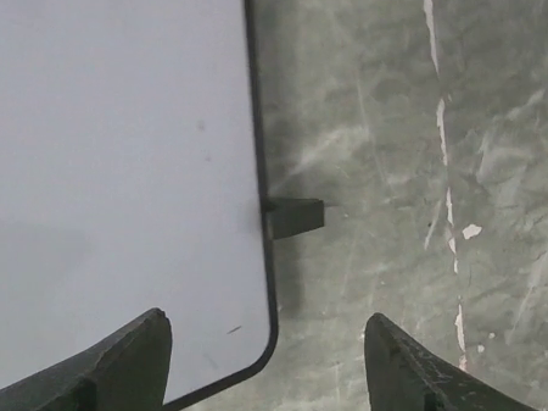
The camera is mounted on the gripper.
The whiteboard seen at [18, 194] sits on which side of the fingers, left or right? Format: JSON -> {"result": "left"}
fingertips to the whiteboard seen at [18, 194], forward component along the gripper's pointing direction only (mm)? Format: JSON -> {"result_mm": 47}
